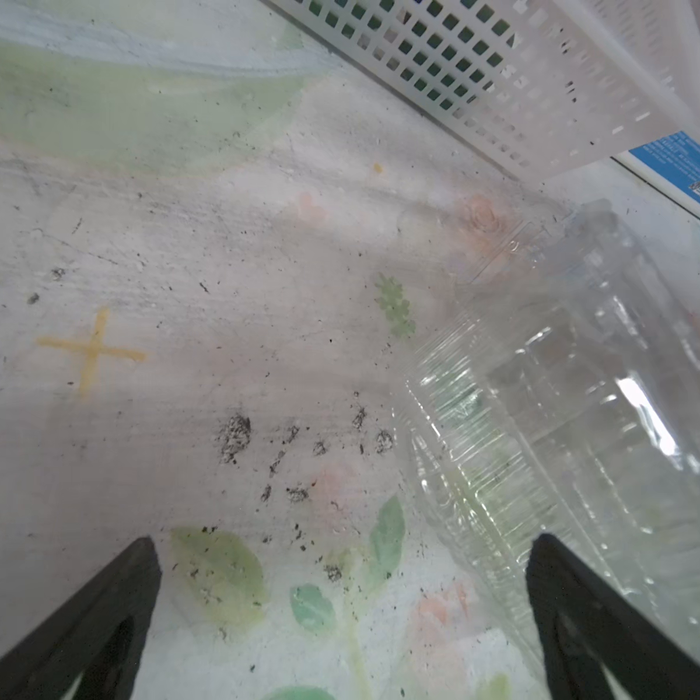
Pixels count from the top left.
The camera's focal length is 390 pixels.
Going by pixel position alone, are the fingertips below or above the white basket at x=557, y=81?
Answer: below
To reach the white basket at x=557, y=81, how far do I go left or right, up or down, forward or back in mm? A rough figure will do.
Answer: right 113, up 109, forward 186
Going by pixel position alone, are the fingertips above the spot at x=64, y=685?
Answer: yes
